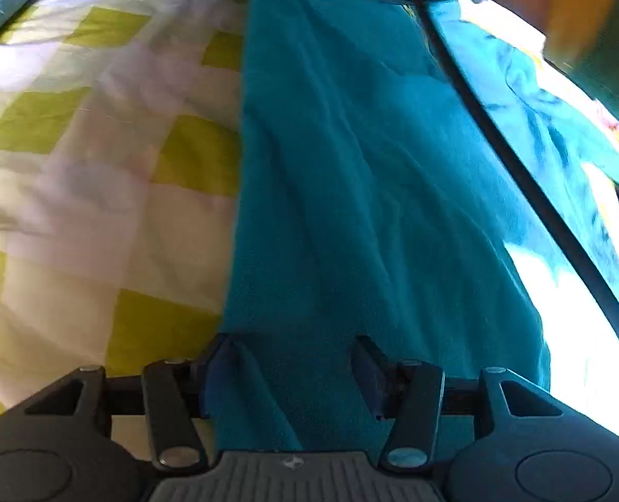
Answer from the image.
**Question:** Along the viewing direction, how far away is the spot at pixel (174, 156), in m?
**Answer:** 0.185 m

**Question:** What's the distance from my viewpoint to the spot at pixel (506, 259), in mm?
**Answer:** 234 mm

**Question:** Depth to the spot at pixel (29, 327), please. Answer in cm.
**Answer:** 12.2 cm

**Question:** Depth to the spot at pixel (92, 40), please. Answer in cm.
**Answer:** 20.9 cm

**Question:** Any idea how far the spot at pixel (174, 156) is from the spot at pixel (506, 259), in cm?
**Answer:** 21.2 cm

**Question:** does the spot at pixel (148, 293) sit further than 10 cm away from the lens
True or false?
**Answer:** true

